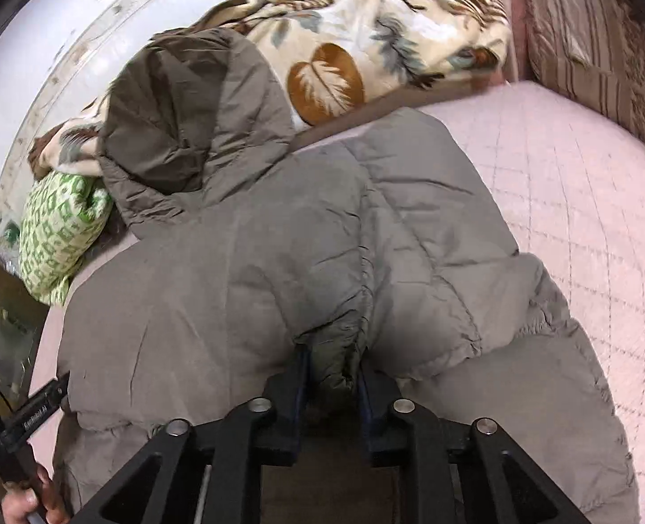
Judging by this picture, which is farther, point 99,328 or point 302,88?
point 302,88

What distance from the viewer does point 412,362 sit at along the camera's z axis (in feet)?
0.340

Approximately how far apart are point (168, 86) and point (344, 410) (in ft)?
1.148

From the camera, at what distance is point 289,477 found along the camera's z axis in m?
0.096

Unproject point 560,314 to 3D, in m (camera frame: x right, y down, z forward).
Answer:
(0.118, 0.023, 0.096)

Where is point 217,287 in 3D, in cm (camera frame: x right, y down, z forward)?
(-5.3, 1.2, 13.2)

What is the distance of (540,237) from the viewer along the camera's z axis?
0.500 ft

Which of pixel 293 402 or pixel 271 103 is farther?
pixel 271 103

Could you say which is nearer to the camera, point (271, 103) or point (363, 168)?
point (363, 168)

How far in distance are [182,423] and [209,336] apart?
65 millimetres

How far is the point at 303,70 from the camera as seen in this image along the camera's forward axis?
32.6 centimetres

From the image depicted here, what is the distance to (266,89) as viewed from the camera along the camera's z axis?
0.266m

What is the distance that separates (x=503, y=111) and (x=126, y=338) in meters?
0.484

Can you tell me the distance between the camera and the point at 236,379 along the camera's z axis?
0.108 m

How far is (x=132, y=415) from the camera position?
0.121 meters

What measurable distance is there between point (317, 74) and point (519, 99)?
317mm

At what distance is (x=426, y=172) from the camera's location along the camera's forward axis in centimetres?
15.4

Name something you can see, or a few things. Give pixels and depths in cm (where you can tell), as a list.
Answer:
- leaf-print blanket (355, 41)
- jacket (253, 259): 13.3 cm
